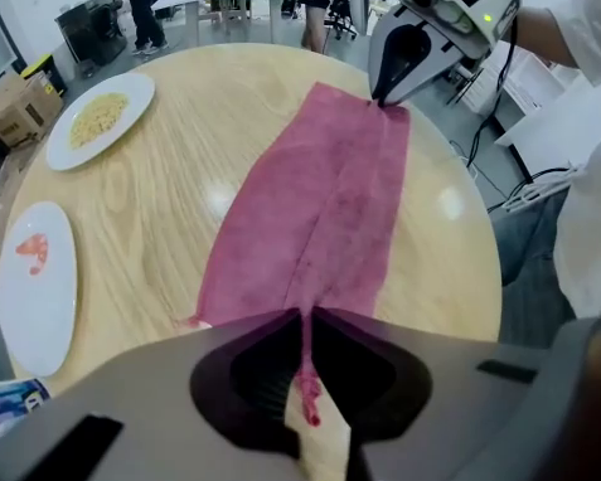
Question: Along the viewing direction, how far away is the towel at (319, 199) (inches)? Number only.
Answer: 5.8

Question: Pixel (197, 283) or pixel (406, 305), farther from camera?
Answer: pixel (406, 305)

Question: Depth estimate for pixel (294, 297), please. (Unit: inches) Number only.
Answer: 5.0

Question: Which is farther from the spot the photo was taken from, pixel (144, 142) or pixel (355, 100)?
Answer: pixel (355, 100)

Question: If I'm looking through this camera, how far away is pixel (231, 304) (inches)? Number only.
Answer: 5.0

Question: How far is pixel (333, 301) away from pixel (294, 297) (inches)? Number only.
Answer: 1.1

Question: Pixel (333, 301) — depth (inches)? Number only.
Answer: 5.1

